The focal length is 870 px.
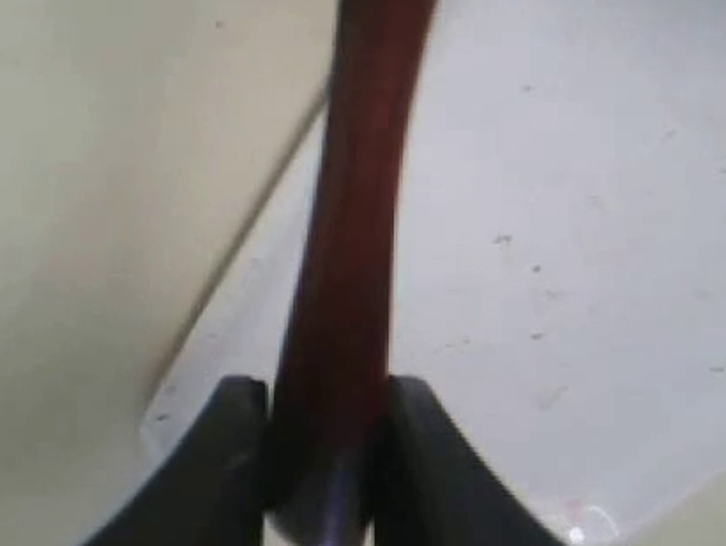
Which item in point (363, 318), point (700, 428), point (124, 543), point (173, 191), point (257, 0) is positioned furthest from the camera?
point (700, 428)

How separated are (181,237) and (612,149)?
0.357 feet

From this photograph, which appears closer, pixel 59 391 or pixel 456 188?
pixel 456 188

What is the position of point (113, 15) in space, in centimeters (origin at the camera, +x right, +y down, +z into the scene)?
(-5.1, -5.3, 17.4)

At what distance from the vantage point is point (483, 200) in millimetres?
218

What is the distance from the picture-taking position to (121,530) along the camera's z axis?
80 millimetres

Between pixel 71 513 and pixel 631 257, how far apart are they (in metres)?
0.208

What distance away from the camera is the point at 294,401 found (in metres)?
0.108

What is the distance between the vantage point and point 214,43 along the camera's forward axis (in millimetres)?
181

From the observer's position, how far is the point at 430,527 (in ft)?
0.269

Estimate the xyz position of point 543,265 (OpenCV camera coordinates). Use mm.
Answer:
(49, -2, 239)

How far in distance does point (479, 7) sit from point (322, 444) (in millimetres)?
108

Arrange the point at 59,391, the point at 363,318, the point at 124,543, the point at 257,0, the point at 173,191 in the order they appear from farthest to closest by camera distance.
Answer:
the point at 59,391 > the point at 173,191 > the point at 257,0 > the point at 363,318 > the point at 124,543

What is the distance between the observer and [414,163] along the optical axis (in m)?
0.208

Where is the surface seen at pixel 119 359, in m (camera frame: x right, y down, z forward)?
(-0.071, 0.025, 0.252)

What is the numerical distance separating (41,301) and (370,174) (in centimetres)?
16.2

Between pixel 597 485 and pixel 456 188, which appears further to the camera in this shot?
pixel 597 485

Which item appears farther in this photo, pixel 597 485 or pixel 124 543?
pixel 597 485

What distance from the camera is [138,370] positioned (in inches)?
10.13

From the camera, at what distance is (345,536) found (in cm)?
11.6

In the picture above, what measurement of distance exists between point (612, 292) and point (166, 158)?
0.425 feet

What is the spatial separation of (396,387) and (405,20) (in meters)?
0.047

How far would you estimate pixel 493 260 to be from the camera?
0.770 ft
